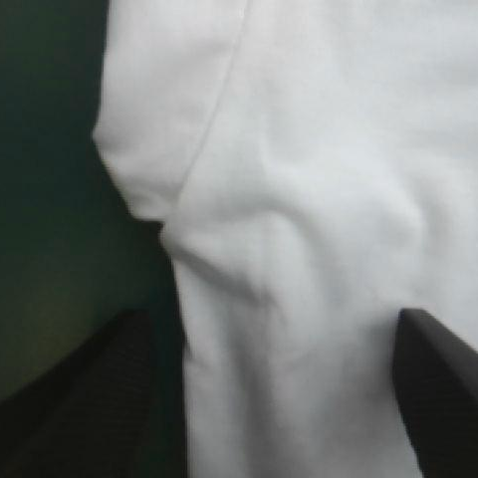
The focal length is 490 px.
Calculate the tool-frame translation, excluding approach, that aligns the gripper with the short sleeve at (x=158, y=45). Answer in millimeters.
28 millimeters left, 68 millimeters up.

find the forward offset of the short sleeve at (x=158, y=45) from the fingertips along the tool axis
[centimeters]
2.2 centimeters.

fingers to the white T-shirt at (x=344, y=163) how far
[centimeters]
4.7 centimeters.

